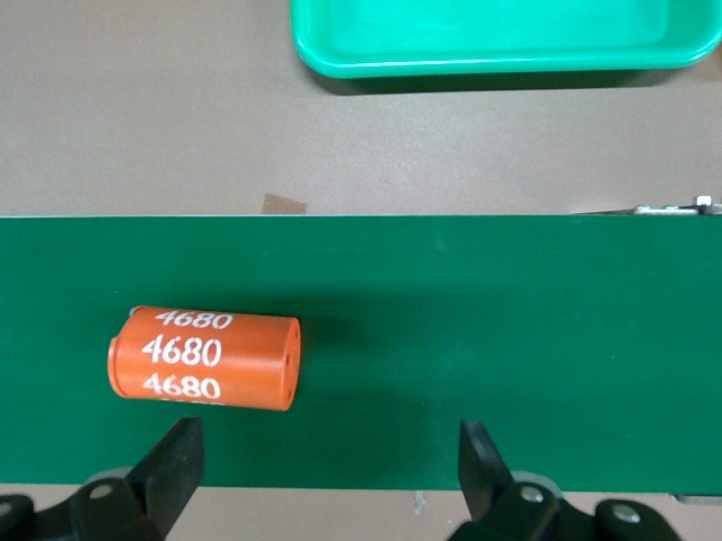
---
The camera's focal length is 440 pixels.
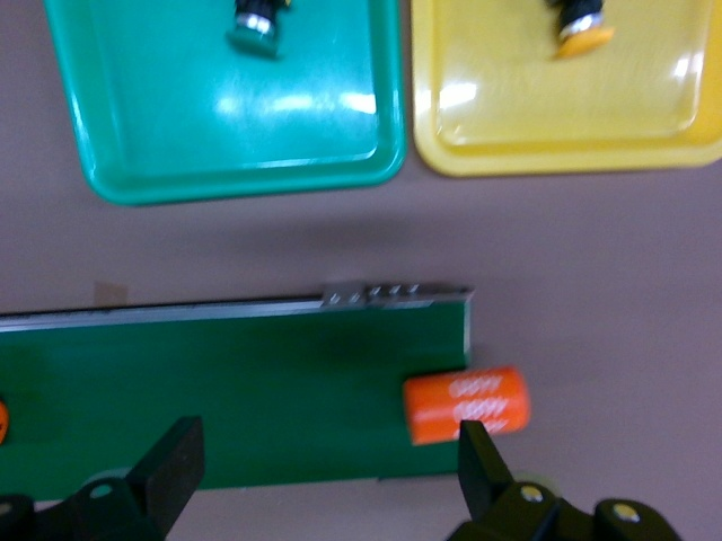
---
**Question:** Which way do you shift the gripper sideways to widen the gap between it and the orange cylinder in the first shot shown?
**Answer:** Right

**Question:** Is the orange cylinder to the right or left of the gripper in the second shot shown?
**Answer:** Right

